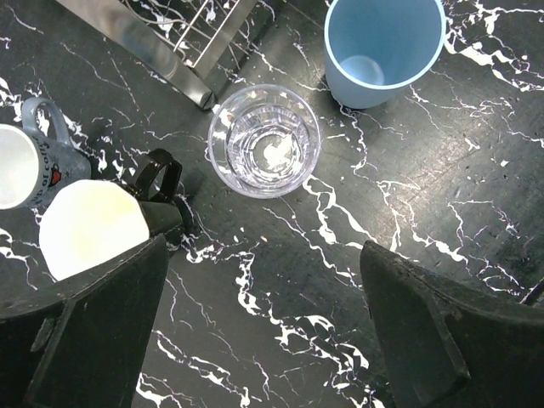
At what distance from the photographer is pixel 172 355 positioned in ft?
1.158

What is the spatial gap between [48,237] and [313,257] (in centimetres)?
22.8

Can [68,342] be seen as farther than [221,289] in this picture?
No

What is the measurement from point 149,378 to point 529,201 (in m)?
0.424

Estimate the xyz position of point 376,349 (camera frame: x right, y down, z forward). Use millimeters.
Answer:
(111, 144, 331)

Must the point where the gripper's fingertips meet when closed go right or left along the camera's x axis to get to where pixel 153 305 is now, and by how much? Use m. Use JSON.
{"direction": "left", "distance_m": 0.042}

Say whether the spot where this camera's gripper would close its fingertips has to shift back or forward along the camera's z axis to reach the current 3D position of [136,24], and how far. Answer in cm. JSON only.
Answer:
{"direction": "forward", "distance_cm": 4.5}

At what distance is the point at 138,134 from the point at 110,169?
4.9 cm

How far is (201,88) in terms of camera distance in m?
0.302

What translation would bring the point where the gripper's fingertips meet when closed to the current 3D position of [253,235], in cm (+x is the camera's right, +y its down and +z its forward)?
(-1.0, 1.1, 18.9)

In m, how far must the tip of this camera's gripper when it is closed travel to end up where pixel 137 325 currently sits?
0.059

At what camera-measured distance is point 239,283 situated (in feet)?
1.123

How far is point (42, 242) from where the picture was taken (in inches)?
9.44

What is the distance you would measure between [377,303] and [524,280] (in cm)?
28.3

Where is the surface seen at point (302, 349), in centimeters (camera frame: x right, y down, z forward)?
(3.7, 14.6, 33.9)

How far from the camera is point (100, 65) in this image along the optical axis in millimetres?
347

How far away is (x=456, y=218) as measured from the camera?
31.8 centimetres

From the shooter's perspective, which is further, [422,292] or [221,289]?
[221,289]

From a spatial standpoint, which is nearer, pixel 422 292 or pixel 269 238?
pixel 422 292

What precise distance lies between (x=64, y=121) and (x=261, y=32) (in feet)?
0.695

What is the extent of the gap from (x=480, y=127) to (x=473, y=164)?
35 mm

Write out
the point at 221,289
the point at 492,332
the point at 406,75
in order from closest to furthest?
the point at 492,332
the point at 406,75
the point at 221,289

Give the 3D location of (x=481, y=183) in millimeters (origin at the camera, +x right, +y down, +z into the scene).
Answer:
(205, -22, 314)

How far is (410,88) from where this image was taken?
317mm

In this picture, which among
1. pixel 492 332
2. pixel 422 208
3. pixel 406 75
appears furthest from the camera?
pixel 422 208

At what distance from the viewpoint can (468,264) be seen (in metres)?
0.319

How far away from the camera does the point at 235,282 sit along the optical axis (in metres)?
0.342
